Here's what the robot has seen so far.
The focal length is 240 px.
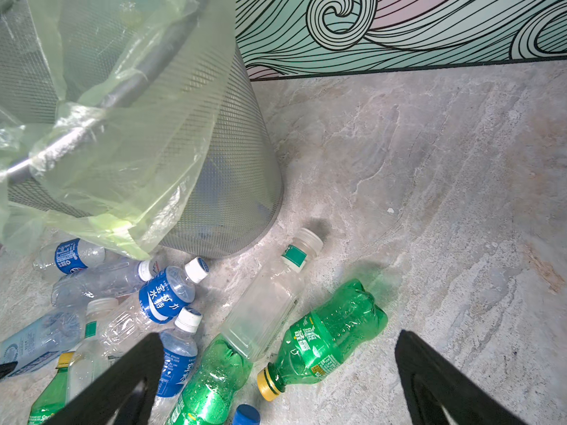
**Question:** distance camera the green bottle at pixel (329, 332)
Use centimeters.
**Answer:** 26.2

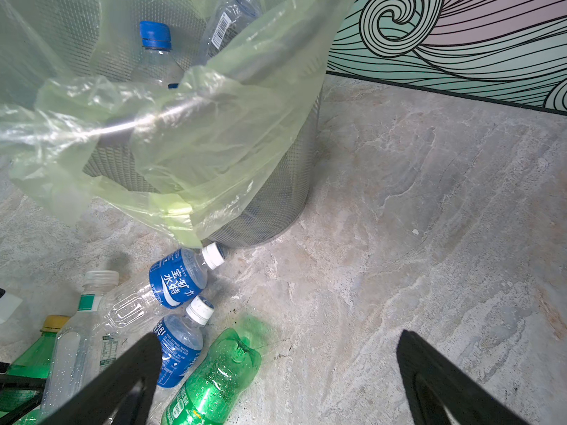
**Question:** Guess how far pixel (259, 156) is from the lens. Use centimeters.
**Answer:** 15.0

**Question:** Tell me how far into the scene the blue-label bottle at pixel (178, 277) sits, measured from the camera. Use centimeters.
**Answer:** 29.6

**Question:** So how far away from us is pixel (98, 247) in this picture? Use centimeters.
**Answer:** 38.8

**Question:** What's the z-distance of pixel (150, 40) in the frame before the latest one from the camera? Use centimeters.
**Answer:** 12.0

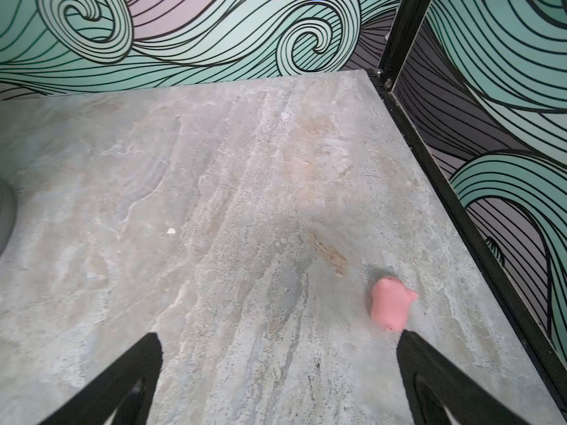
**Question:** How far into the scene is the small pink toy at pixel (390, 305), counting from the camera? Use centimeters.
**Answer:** 20.8

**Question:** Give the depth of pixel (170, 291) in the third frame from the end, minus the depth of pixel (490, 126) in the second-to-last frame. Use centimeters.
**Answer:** -7.6

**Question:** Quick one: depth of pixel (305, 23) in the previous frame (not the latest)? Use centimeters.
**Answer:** 10.3

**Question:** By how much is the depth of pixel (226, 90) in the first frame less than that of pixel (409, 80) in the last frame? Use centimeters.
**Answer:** 23.4

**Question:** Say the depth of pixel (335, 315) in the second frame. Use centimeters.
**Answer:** 32.2

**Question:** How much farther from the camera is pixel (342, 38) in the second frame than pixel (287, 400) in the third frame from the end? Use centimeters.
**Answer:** 13.8

